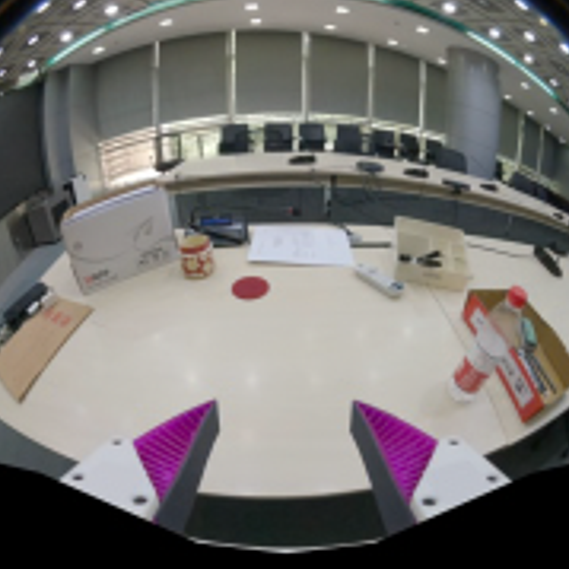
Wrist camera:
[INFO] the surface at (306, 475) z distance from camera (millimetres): 309
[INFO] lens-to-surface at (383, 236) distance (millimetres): 911
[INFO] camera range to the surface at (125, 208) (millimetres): 600
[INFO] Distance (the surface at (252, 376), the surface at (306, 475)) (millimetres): 194
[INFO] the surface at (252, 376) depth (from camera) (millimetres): 452
